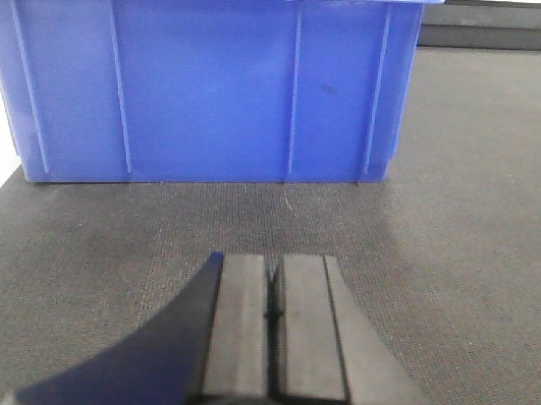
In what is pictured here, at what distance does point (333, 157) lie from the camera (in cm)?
43.5

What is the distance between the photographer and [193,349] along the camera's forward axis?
77mm

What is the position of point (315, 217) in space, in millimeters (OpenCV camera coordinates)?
(35, 12, 397)

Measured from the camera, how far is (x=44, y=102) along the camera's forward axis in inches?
15.04

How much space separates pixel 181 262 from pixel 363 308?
121 mm

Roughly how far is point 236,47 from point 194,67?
0.036 meters

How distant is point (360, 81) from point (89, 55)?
8.19 inches

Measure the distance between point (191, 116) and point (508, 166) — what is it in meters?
0.321

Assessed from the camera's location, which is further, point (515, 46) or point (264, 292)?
point (515, 46)

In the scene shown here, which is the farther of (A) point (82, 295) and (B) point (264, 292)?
(A) point (82, 295)

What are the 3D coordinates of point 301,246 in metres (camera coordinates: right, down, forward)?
(0.022, 0.032, 0.362)

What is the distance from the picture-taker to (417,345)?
0.933 ft

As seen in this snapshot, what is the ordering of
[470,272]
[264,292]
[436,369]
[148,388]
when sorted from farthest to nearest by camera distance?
[470,272] > [436,369] > [264,292] > [148,388]

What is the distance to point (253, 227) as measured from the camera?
1.245 feet

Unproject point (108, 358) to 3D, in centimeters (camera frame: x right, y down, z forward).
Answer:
(-2.5, 2.4, 7.8)

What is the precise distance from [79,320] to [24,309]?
3.5 centimetres

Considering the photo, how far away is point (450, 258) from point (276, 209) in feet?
0.439

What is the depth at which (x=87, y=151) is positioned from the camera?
16.05 inches

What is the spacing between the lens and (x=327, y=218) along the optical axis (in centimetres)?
39.6

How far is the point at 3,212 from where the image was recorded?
1.255 feet

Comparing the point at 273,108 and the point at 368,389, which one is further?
the point at 273,108

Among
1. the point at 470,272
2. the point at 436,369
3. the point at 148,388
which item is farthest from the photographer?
the point at 470,272

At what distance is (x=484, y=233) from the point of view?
1.284 ft
